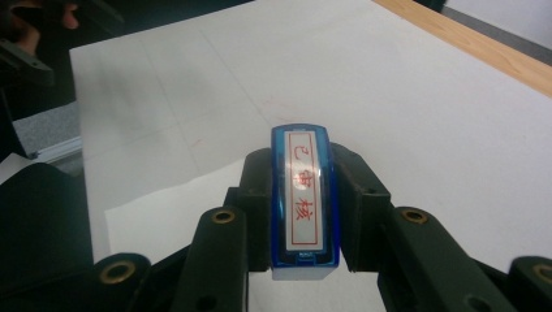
Next: depth of the surface at <228, 168> minus depth of the surface at <392, 280>. I need it in millimeters. Return JSON.
Answer: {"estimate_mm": 218}
The blue stamp at <306, 198> and the surface at <116, 125>: which is further from the camera? Return JSON.
Answer: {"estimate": "surface at <116, 125>"}
How far does the surface at <336, 193> lie from the point of view of this shot (millimeters)? Return JSON.
Answer: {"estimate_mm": 91}
Less than 200 millimetres between the lens and the surface at <369, 172>? Return JSON.
Answer: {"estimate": true}
Give me the depth of the surface at <504, 150>. I need it in millimeters. Return JSON.
Answer: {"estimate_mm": 281}
Please compute the straight-line distance between the blue stamp at <306, 198> and the surface at <392, 280>. I need it in millimeters. Return JSON.
Answer: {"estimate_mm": 33}
